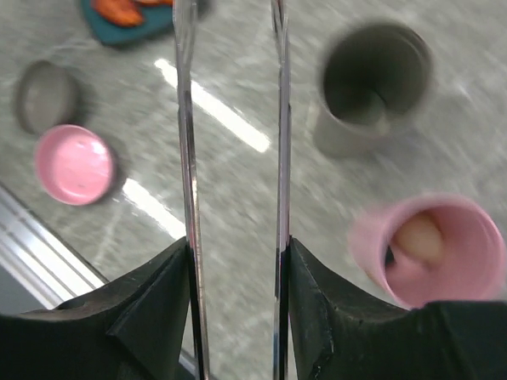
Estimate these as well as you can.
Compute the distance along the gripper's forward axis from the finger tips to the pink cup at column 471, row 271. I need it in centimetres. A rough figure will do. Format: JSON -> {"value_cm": 8}
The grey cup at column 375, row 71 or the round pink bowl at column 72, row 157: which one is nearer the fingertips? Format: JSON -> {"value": "grey cup"}
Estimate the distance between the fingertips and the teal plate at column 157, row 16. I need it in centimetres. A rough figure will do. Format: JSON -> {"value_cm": 45}
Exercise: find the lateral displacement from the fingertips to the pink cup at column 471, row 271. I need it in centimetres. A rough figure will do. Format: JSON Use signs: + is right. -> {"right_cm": 22}
